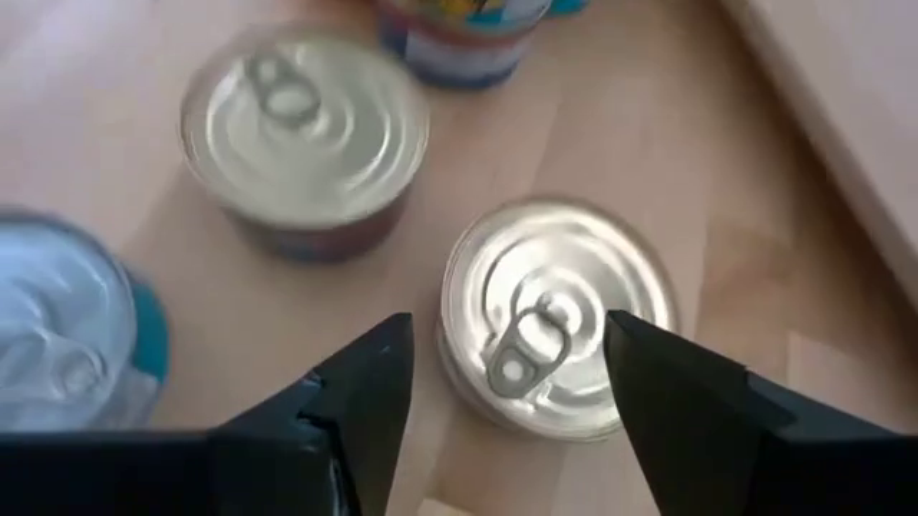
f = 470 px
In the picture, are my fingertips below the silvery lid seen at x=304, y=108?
yes
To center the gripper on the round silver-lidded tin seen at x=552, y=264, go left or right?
right
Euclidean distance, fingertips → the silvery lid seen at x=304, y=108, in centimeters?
11.6cm
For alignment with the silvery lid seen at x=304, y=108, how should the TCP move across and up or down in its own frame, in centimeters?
left 6.6cm / up 4.7cm
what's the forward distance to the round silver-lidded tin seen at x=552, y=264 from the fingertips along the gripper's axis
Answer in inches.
2.2in
